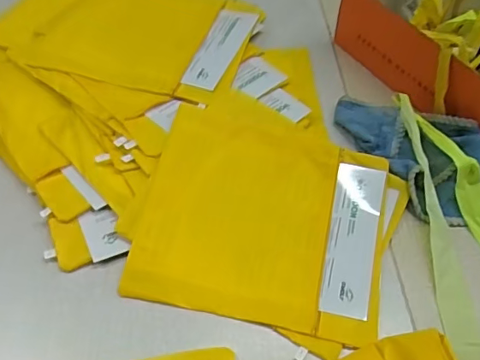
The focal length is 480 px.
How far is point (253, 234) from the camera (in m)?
0.570
